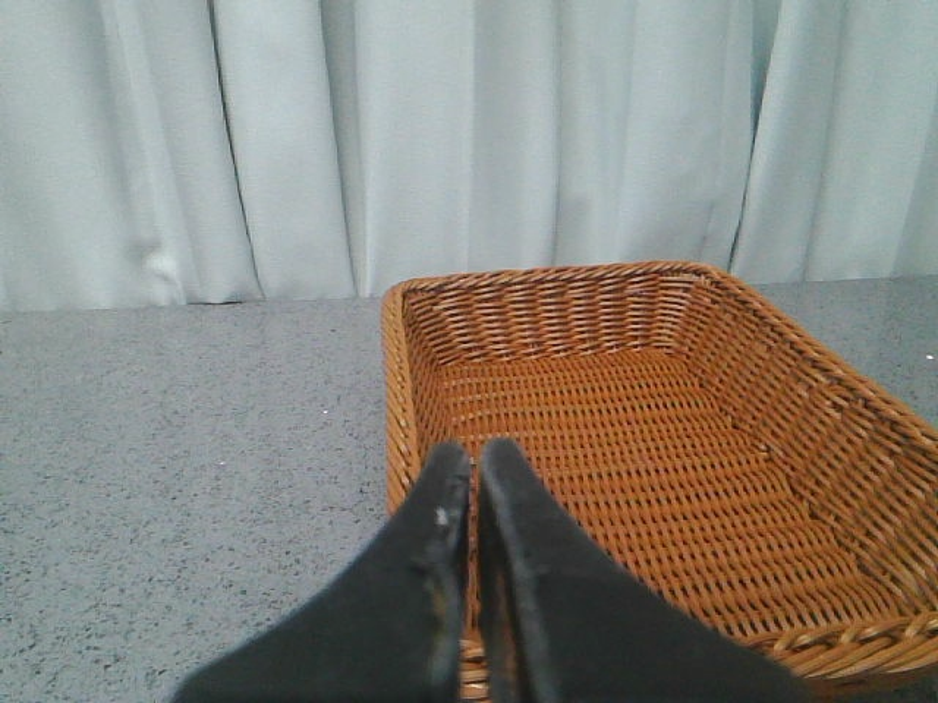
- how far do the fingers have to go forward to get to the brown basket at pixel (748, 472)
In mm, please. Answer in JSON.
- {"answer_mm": 233}
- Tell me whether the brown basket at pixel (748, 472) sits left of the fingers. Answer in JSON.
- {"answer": false}
